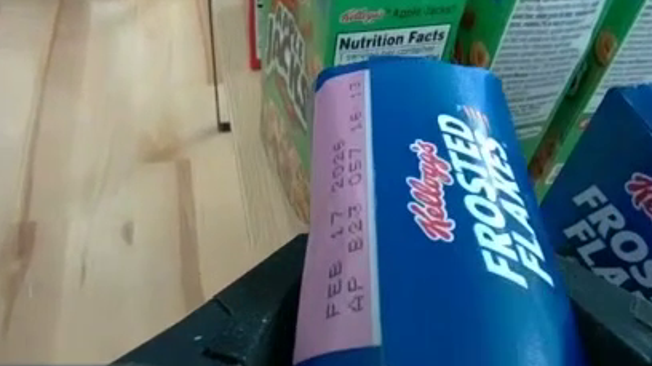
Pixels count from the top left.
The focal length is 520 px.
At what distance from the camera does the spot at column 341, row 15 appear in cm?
It's roughly 13.7cm from the lens.
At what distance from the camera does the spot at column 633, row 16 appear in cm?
It's roughly 16.8cm from the lens.
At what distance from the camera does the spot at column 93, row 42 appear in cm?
It's roughly 53.9cm from the lens.
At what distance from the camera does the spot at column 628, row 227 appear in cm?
It's roughly 11.1cm from the lens.
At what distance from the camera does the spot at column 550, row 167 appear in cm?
It's roughly 22.3cm from the lens.
